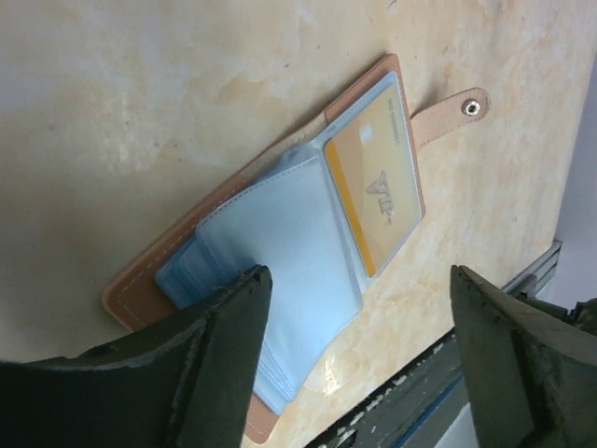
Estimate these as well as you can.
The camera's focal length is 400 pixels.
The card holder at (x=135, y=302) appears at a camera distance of 0.119 m.
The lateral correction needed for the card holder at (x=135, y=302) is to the left.
